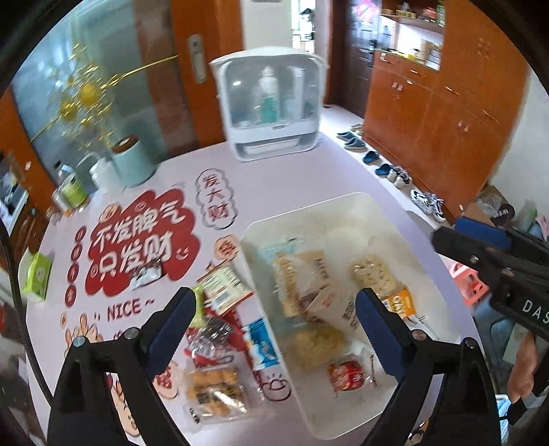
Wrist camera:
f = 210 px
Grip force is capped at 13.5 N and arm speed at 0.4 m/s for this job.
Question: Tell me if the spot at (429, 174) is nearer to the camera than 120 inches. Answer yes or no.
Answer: yes

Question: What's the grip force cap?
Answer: The grip force is capped at 13.5 N.

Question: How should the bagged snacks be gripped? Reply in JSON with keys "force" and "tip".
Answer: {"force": "gentle", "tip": "Pinch the wrapper lightly so the contents aren't crushed."}

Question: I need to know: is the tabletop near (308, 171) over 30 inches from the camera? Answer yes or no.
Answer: no

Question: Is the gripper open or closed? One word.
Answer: Open

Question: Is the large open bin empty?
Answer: No, it has several packaged items in it.

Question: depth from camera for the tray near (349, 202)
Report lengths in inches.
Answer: 14.1

